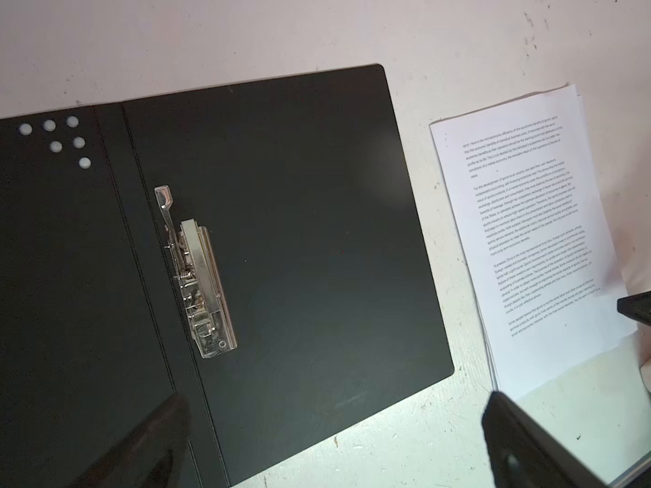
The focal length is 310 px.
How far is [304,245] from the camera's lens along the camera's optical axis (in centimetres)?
28.2

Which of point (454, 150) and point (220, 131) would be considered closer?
point (220, 131)

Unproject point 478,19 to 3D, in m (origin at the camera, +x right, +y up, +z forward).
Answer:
(0.171, 0.235, 0.338)

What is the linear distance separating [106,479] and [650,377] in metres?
0.58

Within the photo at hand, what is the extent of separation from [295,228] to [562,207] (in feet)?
1.07

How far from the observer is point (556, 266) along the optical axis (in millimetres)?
363

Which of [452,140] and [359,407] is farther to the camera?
[452,140]

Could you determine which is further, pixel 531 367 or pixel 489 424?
pixel 531 367

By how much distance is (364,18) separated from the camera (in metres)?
0.30

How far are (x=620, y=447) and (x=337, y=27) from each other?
58.0cm

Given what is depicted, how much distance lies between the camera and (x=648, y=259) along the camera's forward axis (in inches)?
16.04

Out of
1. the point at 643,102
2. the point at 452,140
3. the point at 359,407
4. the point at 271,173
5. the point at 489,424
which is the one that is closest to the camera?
the point at 489,424

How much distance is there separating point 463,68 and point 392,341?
28.4 cm

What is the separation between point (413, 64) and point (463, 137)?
89 mm

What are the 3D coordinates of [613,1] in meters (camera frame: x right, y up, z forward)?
(0.380, 0.300, 0.395)

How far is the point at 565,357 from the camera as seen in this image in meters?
0.36

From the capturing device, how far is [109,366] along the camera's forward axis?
0.792ft

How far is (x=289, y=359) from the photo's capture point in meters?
0.28

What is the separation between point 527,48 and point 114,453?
0.48m

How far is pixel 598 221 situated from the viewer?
0.38 metres

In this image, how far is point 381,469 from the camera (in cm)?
30.3

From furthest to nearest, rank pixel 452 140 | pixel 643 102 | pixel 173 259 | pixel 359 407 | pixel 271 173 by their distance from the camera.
1. pixel 643 102
2. pixel 452 140
3. pixel 359 407
4. pixel 271 173
5. pixel 173 259

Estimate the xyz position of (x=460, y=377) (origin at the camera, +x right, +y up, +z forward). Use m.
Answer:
(0.144, -0.134, 0.327)
